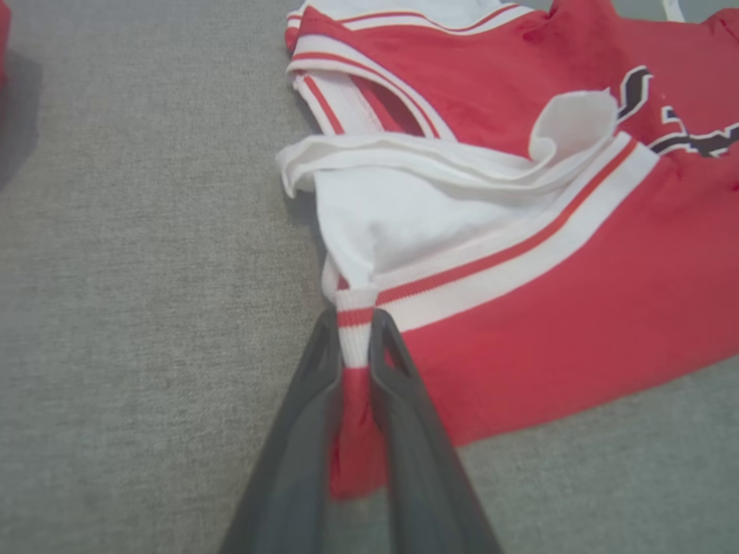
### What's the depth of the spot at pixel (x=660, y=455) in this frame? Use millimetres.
120 mm.

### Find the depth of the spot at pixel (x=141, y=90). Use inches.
6.4 in.

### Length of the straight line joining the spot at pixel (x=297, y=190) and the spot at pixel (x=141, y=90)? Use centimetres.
9.2 cm.

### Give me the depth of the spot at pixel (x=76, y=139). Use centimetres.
14.2 cm.

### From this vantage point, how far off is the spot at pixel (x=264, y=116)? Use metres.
0.162 m.

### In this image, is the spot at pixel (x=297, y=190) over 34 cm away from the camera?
Nope.

